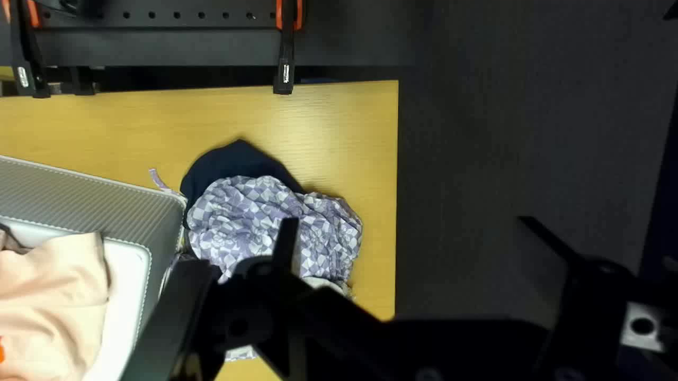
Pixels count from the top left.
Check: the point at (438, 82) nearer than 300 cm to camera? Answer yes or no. yes
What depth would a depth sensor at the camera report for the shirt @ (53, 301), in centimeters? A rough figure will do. 40 cm
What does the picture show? A robot gripper is above a yellowish wooden surface with a pile of crumpled fabric, next to a container holding peach-coloured cloth.
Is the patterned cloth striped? No, it's checkered.
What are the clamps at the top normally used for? They are normally used to hold things firmly in place.
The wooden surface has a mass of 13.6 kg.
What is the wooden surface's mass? The wooden surface has a mass of 13.6 kg.
